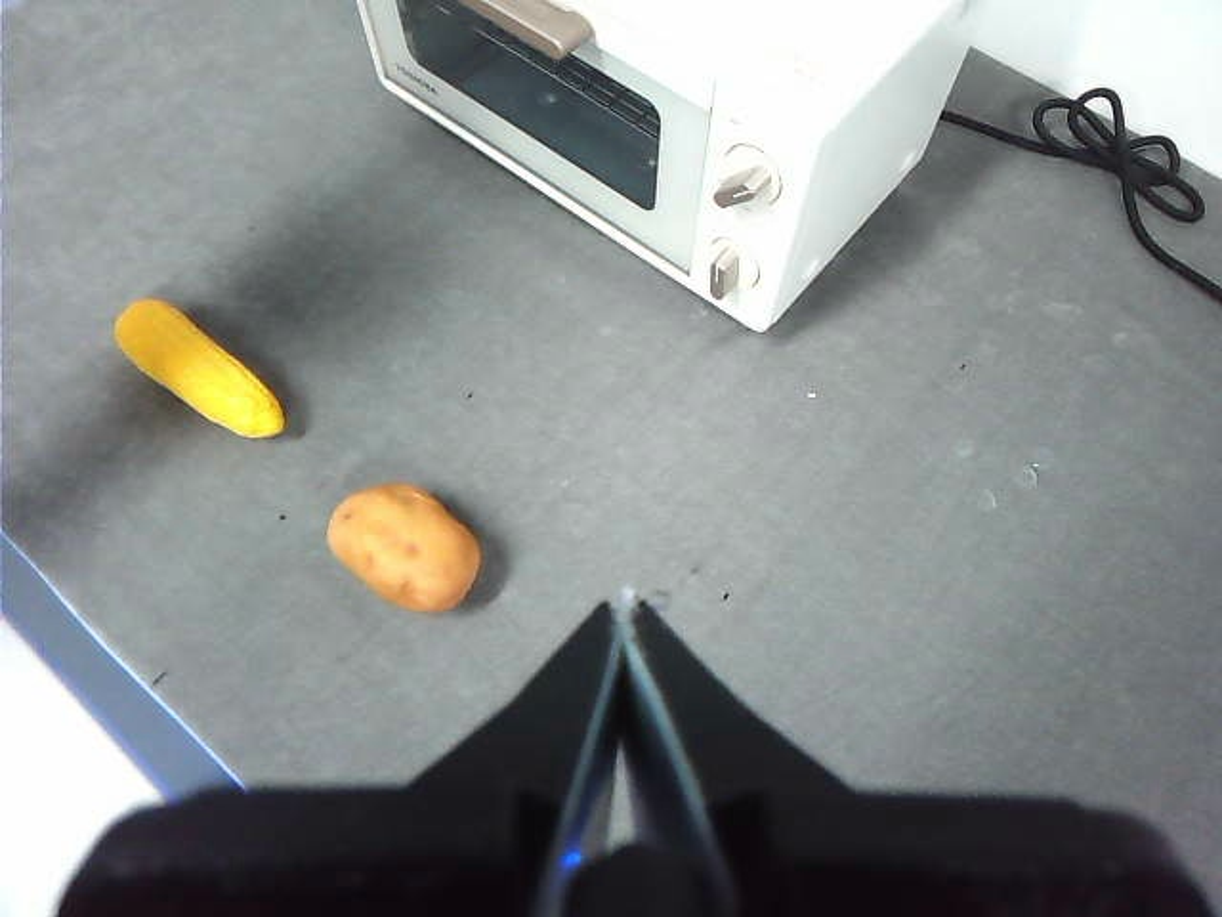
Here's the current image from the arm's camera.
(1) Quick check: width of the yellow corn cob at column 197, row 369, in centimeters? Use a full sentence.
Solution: The breadth of the yellow corn cob at column 197, row 369 is about 4.0 cm.
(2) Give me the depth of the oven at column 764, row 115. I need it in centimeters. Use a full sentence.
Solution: The oven at column 764, row 115 appears at a camera distance of 43.9 cm.
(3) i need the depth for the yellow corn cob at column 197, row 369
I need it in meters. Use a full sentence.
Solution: Relative to the camera, the yellow corn cob at column 197, row 369 sits at a depth of 0.543 m.
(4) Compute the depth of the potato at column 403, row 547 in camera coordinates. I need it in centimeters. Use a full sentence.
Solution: Measured from the camera, the potato at column 403, row 547 is 47.7 cm away.
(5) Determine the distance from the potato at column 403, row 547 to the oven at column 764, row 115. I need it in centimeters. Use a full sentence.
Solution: Measured in 3D, the distance from the potato at column 403, row 547 to the oven at column 764, row 115 is 29.8 cm.
